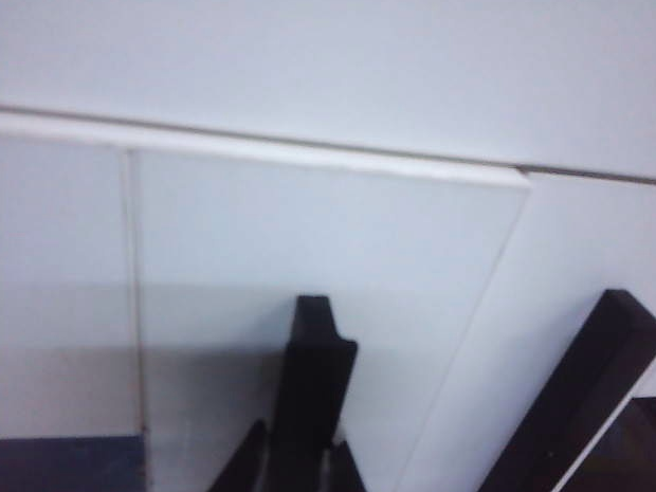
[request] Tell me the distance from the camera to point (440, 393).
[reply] Point (440, 393) lies at roughly 4.7 inches from the camera.
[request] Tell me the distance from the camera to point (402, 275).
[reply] Point (402, 275) lies at roughly 3.8 inches from the camera.
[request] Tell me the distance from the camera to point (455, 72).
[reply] Point (455, 72) lies at roughly 3.2 inches from the camera.
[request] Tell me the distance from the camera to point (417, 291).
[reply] Point (417, 291) lies at roughly 3.9 inches from the camera.
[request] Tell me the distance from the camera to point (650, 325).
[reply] Point (650, 325) lies at roughly 4.0 inches from the camera.
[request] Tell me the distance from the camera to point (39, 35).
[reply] Point (39, 35) lies at roughly 2.7 inches from the camera.
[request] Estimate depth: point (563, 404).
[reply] From the look of it, point (563, 404) is 4.7 inches from the camera.
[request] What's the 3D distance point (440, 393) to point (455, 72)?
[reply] Between point (440, 393) and point (455, 72), the distance is 3.1 inches.
